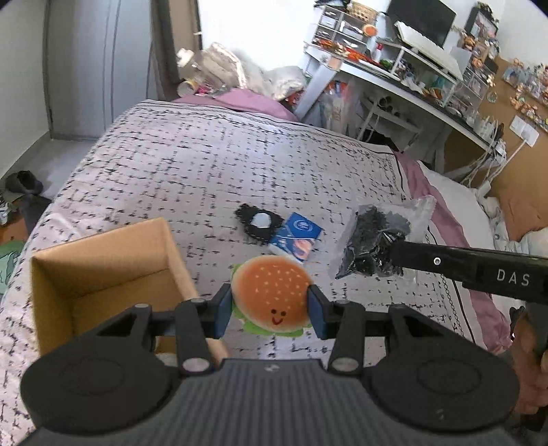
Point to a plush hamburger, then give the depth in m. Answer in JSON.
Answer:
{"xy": [272, 297], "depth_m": 0.132}

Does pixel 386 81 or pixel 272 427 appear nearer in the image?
pixel 272 427

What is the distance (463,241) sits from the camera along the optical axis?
48.7 cm

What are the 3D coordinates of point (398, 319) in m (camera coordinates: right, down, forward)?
(0.046, 0.033, 0.080)

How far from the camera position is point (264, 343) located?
10.59 inches

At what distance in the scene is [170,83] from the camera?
68.8cm

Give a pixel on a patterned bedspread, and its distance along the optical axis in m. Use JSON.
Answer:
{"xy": [206, 165], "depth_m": 0.463}

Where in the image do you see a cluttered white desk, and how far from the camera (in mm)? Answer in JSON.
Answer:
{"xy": [394, 75], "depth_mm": 747}

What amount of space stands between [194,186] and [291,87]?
585mm

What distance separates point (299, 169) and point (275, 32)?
78.7cm

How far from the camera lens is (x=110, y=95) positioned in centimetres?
98.2

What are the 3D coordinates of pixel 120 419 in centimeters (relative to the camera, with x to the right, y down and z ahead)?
(-3.3, 4.1, 3.6)

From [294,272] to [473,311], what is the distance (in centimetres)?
47.5

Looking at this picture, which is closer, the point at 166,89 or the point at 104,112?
the point at 166,89

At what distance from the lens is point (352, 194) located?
494 millimetres

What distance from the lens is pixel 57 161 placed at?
971mm

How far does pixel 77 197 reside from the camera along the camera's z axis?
1.059ft

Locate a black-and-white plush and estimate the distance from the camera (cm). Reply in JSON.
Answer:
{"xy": [259, 221], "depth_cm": 36.7}

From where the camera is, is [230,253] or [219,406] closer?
[219,406]

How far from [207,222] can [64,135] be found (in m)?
1.454

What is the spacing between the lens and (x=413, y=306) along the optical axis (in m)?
0.349

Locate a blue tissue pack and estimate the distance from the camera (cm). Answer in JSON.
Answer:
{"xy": [296, 238], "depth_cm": 34.6}

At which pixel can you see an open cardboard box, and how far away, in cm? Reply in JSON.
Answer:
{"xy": [103, 271], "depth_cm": 22.8}
